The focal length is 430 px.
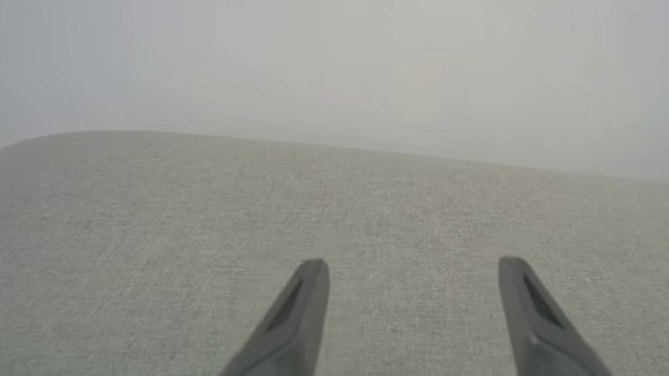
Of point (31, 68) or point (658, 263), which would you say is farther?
point (31, 68)

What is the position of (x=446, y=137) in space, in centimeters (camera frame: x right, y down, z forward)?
(15.6, -7.1, 58.6)

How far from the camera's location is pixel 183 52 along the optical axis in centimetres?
57.8

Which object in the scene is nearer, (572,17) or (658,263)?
(658,263)

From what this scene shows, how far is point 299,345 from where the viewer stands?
79 mm

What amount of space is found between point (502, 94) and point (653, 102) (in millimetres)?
215

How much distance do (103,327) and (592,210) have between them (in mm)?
323

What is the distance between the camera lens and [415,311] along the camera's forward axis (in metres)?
0.214

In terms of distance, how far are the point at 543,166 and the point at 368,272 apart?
0.459 m

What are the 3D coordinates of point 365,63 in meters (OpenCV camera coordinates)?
(0.042, -0.155, 0.552)

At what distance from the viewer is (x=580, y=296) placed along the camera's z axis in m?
0.218

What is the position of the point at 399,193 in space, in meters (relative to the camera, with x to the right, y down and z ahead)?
(0.049, 0.004, 0.318)

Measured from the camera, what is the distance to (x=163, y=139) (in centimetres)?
41.2

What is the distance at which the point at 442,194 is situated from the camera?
1.051 feet

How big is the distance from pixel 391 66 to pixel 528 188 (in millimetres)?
280

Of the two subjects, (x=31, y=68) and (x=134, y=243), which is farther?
(x=31, y=68)

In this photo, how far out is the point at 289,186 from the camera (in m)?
0.325

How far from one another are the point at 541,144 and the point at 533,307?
56.3 cm

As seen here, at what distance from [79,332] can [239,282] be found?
7.3cm

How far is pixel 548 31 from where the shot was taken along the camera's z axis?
50.1 centimetres

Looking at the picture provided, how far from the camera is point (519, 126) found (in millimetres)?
565
